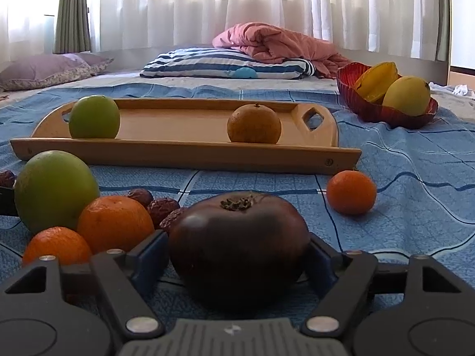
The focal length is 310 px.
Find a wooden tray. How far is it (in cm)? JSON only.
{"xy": [162, 132], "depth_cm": 38.8}
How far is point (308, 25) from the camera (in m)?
1.62
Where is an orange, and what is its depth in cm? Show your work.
Pixel: (351, 190)
Endpoints: (351, 170), (351, 215)
Span in pixels = 215 - 170 = 45 px
Physical span ≈ 3.1 cm
Depth = focal length * physical span / span in pixels = 310 * 3.1 / 45 = 21.4 cm
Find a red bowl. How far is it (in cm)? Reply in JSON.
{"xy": [369, 111], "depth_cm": 50.3}
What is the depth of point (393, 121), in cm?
48.6
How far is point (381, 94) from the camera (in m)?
0.53
